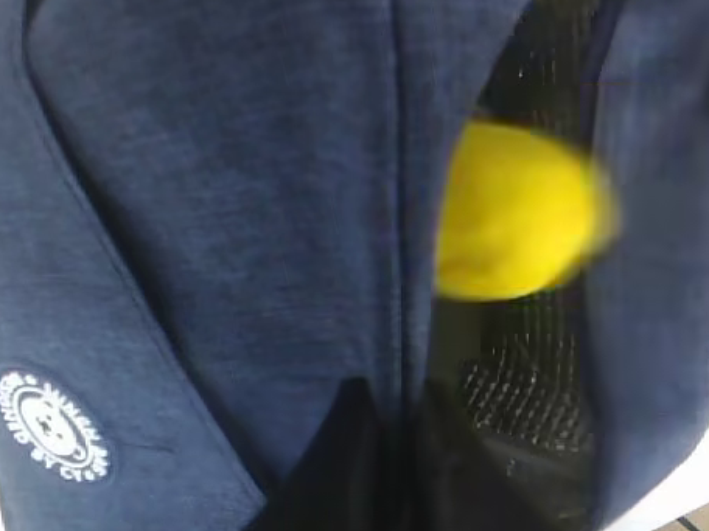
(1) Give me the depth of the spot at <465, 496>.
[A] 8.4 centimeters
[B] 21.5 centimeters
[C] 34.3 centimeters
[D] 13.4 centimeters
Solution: A
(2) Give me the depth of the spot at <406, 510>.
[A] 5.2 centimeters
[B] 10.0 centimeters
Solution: B
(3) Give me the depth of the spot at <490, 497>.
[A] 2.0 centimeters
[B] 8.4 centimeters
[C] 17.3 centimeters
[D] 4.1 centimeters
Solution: B
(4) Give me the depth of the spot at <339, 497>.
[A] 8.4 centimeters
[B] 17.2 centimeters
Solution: A
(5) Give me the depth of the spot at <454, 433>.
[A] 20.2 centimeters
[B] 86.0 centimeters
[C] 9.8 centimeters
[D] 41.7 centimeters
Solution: C
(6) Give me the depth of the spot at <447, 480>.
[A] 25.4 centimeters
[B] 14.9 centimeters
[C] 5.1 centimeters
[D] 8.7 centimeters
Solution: D
